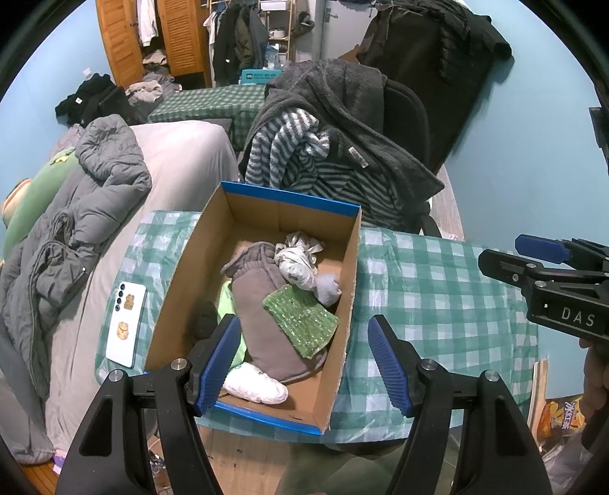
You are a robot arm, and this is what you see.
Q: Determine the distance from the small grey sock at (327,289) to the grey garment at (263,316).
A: Roughly 0.098 m.
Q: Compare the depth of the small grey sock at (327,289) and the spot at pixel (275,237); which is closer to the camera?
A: That would be the small grey sock at (327,289).
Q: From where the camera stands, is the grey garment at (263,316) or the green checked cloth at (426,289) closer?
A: The closer one is the grey garment.
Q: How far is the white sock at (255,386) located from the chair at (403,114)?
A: Estimated: 0.634 m.
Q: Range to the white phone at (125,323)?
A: Around 0.327 m.
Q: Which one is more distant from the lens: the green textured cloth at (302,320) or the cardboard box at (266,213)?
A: The cardboard box, by depth.
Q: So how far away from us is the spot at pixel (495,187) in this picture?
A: Maybe 0.602 m.
